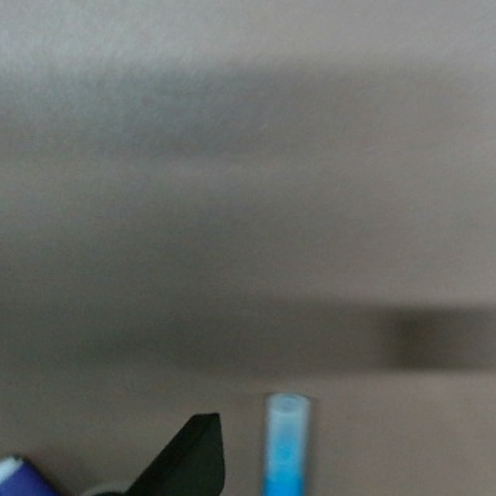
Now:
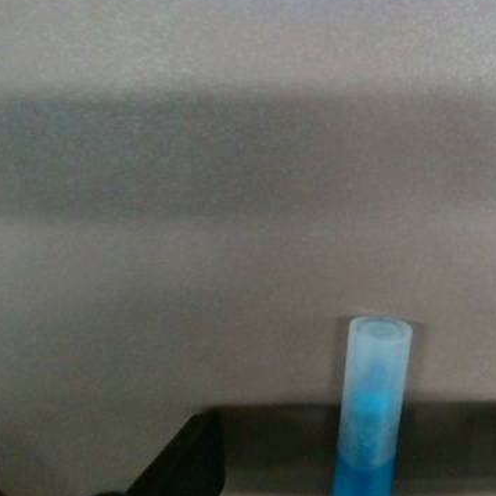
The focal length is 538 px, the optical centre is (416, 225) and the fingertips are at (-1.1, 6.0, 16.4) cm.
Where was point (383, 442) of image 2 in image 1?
[293, 470]
